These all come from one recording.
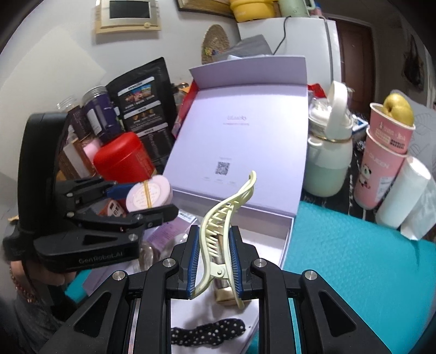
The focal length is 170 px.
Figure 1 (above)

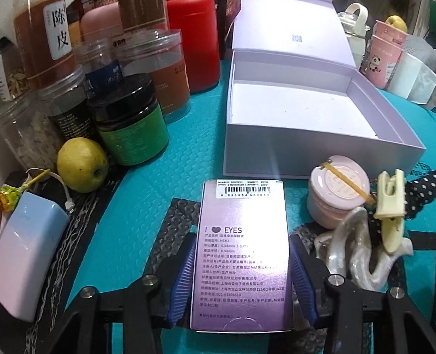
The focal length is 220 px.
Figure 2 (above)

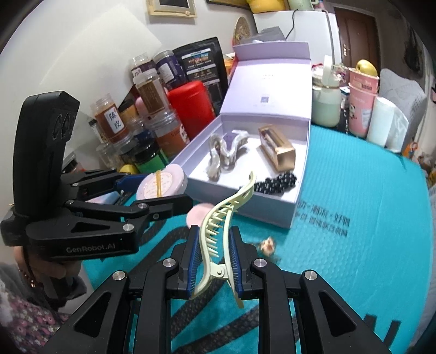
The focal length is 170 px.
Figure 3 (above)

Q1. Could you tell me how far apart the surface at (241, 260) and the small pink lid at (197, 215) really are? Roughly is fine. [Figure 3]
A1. 18 cm

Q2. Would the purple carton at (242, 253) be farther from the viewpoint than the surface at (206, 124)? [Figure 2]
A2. no

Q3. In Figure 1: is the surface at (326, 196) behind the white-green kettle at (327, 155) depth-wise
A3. yes

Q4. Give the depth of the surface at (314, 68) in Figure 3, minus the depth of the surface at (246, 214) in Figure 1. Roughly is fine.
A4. 8 cm

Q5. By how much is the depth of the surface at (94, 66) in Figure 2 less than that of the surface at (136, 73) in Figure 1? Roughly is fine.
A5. 6 cm

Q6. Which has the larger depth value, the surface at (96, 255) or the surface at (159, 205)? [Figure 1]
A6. the surface at (159, 205)

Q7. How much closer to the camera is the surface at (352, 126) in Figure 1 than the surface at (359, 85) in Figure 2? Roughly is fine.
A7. 12 cm

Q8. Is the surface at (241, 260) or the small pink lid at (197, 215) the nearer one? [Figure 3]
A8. the surface at (241, 260)

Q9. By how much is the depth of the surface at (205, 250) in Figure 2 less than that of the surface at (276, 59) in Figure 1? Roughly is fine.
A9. 9 cm

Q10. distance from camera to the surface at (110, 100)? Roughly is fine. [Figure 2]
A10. 17 cm

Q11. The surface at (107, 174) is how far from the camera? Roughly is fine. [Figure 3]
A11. 15 cm

